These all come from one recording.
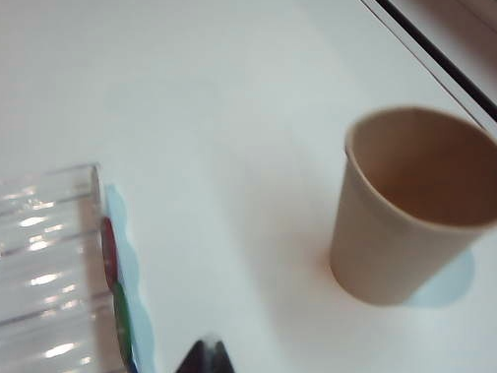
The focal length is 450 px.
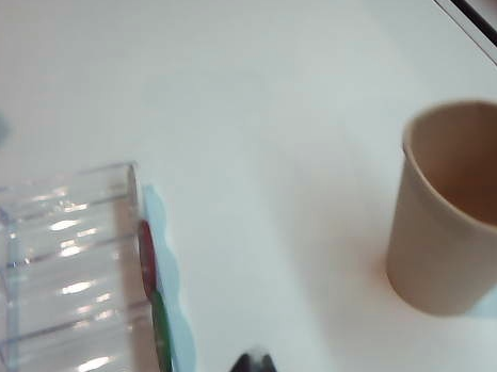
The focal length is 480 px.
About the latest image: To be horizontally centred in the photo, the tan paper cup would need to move left.
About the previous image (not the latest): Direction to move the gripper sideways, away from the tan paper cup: left.
